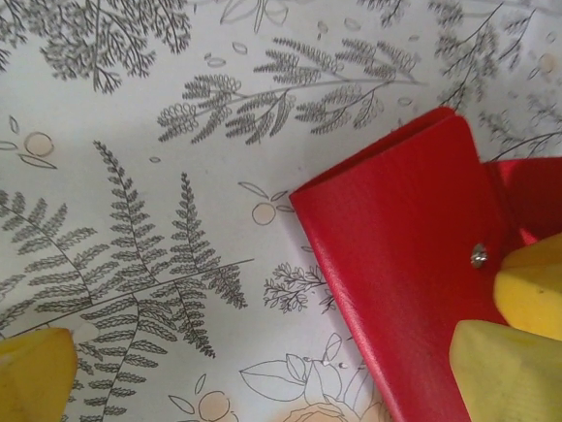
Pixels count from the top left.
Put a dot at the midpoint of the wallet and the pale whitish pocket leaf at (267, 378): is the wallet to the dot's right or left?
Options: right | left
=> right
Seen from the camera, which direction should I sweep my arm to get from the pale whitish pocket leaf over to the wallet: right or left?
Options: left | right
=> right
